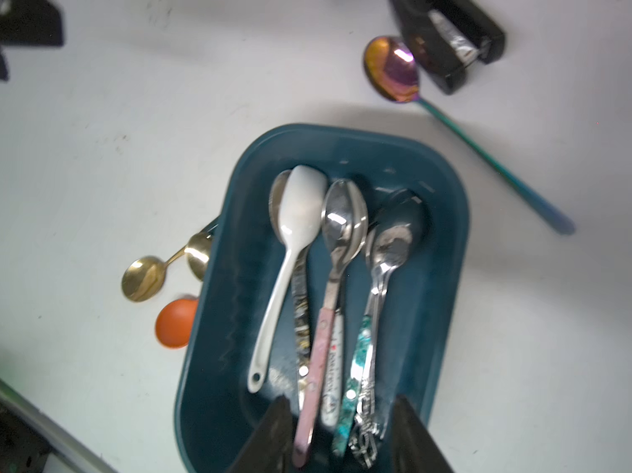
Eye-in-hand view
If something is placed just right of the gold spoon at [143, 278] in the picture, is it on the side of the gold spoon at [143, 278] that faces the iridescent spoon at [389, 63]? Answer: yes
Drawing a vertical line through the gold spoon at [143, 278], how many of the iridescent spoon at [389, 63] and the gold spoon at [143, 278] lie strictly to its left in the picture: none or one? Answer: none
